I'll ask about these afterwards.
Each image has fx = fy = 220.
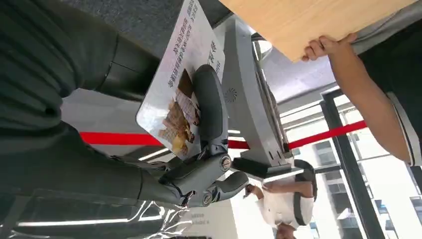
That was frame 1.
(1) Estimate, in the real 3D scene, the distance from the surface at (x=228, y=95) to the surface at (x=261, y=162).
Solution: 45 centimeters.
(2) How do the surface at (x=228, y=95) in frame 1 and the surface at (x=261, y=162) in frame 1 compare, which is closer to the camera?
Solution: The surface at (x=261, y=162) in frame 1.
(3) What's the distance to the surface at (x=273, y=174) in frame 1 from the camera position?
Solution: 105 centimeters.
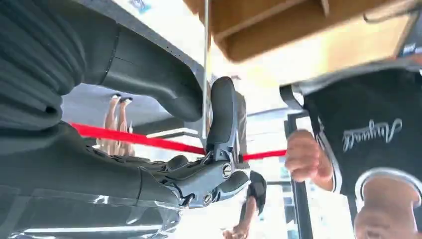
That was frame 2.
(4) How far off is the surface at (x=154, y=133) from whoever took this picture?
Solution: 341 centimeters.
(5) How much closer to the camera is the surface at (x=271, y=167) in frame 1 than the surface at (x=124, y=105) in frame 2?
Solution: 142 centimeters.
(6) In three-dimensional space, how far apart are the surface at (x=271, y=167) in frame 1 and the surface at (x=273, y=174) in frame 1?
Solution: 5 centimeters.
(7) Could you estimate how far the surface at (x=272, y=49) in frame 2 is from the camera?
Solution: 23 centimeters.
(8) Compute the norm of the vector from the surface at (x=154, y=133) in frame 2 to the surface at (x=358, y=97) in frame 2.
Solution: 303 centimeters.
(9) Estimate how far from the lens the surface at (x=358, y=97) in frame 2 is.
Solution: 74 centimeters.
